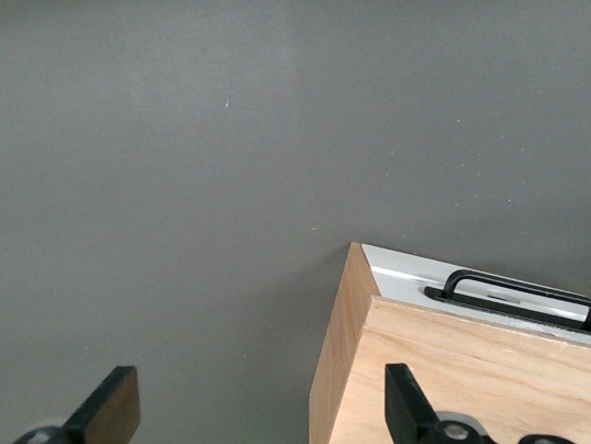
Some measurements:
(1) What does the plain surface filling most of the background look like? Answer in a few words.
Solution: Smooth grey with small pale specks
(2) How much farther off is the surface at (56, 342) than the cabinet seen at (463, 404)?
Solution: 231 millimetres.
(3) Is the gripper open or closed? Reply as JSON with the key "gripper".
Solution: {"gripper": "open"}
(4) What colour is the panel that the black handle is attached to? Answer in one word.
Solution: White
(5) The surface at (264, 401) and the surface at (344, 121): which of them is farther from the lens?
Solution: The surface at (264, 401).
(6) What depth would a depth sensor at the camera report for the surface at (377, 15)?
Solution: 543 millimetres.
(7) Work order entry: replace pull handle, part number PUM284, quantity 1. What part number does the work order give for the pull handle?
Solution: The part number given is PUM284.
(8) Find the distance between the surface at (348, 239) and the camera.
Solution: 602 millimetres.
